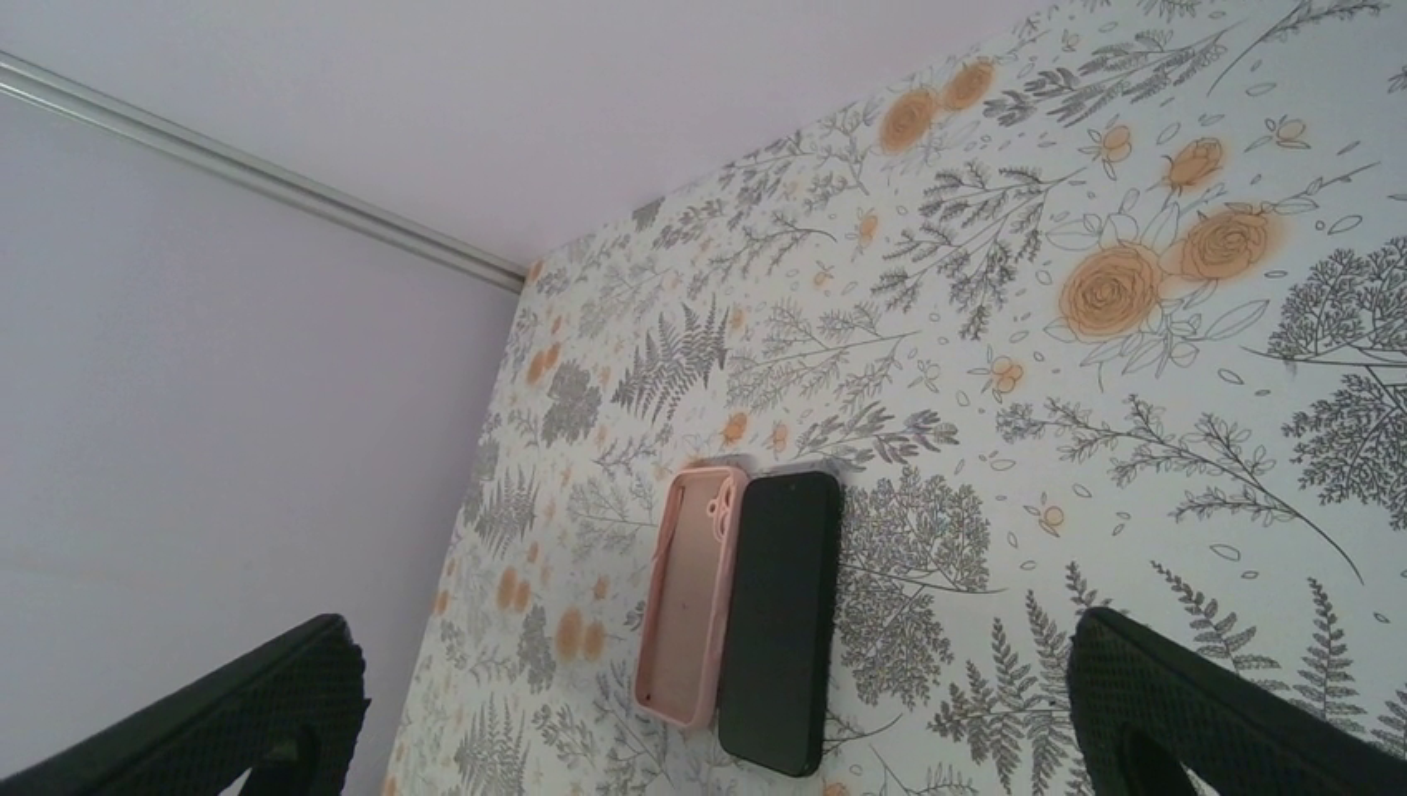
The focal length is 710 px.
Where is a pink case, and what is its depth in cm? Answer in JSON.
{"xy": [691, 579], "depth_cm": 44.4}
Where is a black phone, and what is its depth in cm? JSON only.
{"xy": [774, 679], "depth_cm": 35.9}
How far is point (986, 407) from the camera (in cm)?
31.5
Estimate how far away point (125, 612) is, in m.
0.715
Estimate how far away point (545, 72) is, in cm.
50.8
